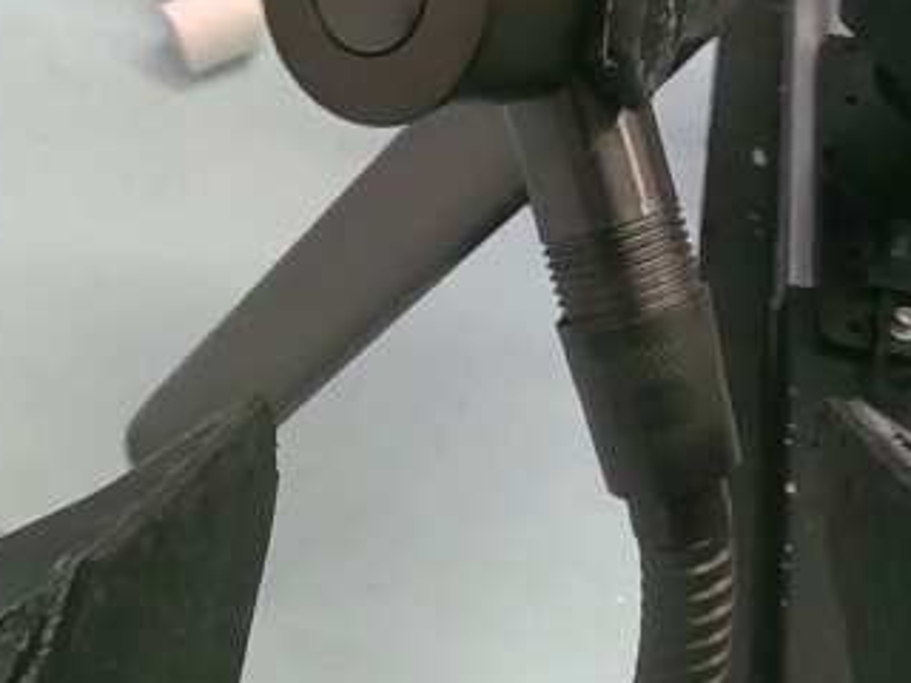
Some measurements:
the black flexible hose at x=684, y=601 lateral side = Right
